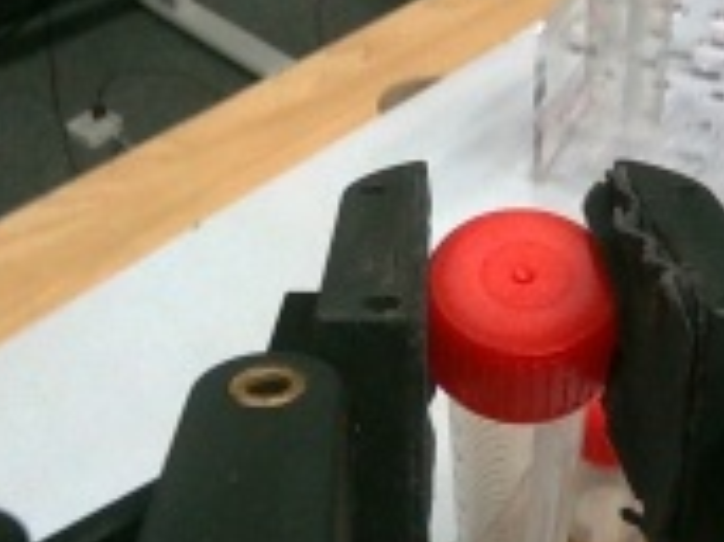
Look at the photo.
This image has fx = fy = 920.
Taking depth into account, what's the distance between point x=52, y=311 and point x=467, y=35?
27.9 cm
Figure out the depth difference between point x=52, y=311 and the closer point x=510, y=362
30.6 cm
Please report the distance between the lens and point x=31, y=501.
29.8 cm
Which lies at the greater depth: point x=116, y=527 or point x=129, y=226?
point x=129, y=226
